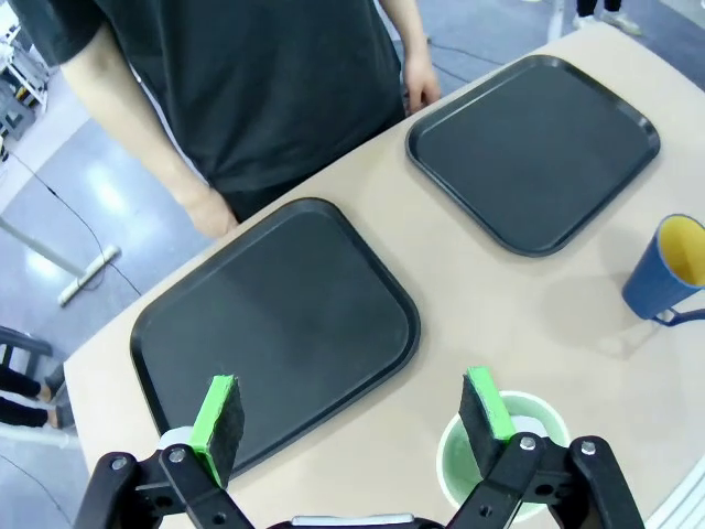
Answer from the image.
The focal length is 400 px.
The distance between the lens and the polished grey floor seen at [66, 198] is 2053 mm.
From the look of it, point [162, 159] is 536 mm from the camera.
The distance between the lens and point [305, 200] is 517 mm.
Of point [662, 274] and point [109, 259], the one farther from the camera is point [109, 259].
A straight line from point [662, 274] to the polished grey floor seen at [66, 198] would be 2778 mm long.
Of point [199, 265] and point [126, 25], the camera is farther from point [199, 265].
Point [440, 159] is at a depth of 512 mm.
